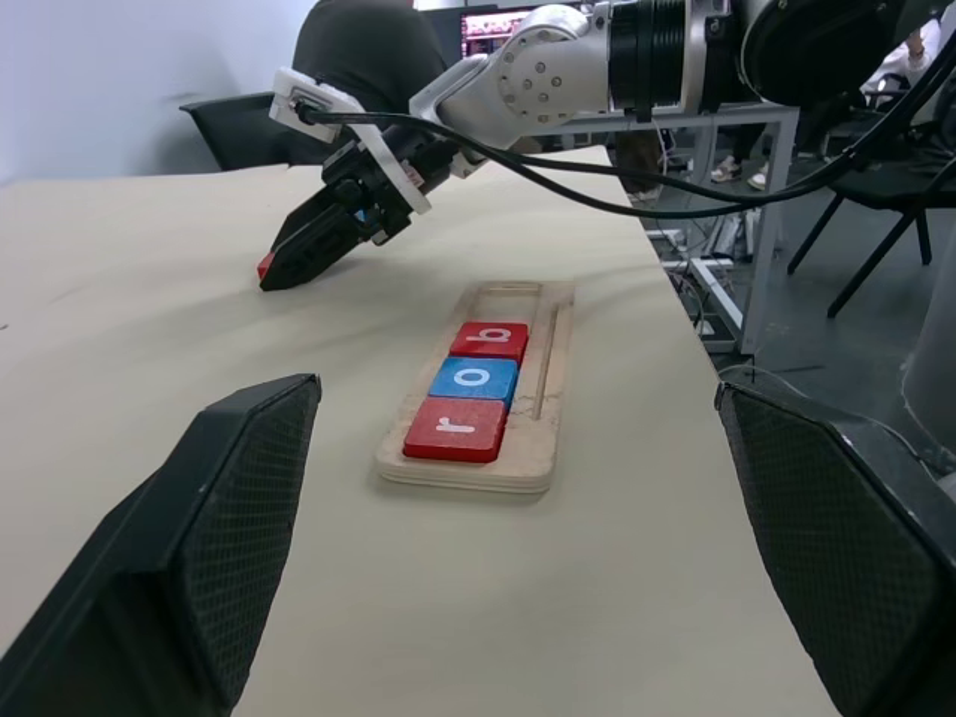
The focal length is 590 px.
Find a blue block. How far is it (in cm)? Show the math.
Pixel: (489, 380)
Edge pixels: (437, 373), (516, 383)
Apparent size = sqrt((516 - 437)**2 + (383 - 373)**2) = 80 px
Real size ~ 3.1 cm
Depth = focal length * real size / apparent size = 590 * 3.1 / 80 = 22.9 cm
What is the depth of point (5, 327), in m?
0.337
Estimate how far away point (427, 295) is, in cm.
32.3
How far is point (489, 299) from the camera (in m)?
0.306
